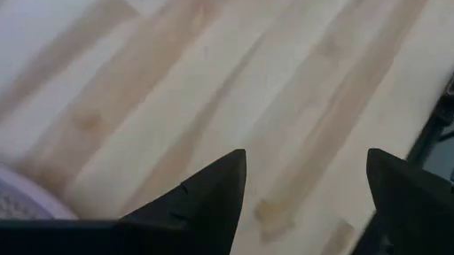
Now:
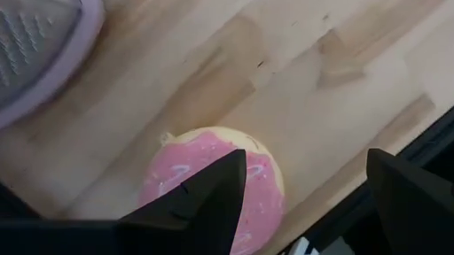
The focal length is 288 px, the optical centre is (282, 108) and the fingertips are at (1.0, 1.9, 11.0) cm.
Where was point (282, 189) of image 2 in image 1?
out of view
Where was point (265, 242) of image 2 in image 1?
out of view
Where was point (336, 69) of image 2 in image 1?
[272, 226]
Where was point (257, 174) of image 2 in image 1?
out of view
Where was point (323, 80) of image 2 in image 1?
[264, 236]
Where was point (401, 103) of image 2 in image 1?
[328, 233]
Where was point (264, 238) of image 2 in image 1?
out of view
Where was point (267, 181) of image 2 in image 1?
out of view
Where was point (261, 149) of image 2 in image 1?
out of view
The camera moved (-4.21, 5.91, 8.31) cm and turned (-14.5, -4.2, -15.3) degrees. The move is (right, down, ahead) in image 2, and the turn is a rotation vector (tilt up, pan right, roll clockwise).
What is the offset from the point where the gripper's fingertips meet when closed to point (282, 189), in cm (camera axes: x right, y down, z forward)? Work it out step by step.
Match in image 1: out of view, so can't triangulate
Estimated depth ≈ 17.6 cm
Right of the camera = (x - centre x) * depth / focal length = (282 - 282) * 17.6 / 288 = 0.0 cm
Down from the camera = (y - centre y) * depth / focal length = (189 - 108) * 17.6 / 288 = 5.0 cm
Offset = (right, down, depth) - fingertips = (0.0, 5.0, 17.6) - (1.0, 1.9, 11.0) = (-1.0, 3.1, 6.6) cm
If I closed now, would that point be between the fingertips? no
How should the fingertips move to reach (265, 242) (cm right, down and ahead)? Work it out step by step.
Match in image 1: out of view, so can't triangulate
Estimated depth ≈ 17.4 cm
Right of the camera = (x - centre x) * depth / focal length = (265 - 282) * 17.4 / 288 = -1.0 cm
Down from the camera = (y - centre y) * depth / focal length = (242 - 108) * 17.4 / 288 = 8.1 cm
Offset = (right, down, depth) - fingertips = (-1.0, 8.1, 17.4) - (1.0, 1.9, 11.0) = (-2.0, 6.2, 6.4) cm
If I closed now, would that point be between the fingertips? no
